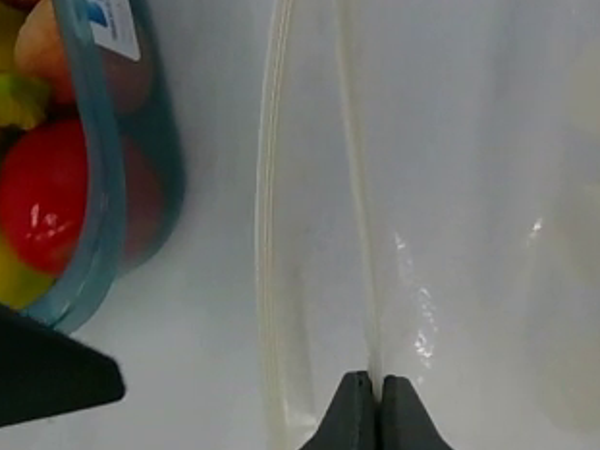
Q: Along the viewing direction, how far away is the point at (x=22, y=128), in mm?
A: 398 mm
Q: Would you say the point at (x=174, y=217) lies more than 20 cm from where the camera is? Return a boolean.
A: true
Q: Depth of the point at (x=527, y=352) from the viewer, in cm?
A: 32.3 cm
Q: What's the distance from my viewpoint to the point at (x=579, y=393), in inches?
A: 12.3 in
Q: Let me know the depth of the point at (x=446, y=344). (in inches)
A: 13.5 in
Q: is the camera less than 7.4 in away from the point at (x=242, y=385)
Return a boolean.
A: false
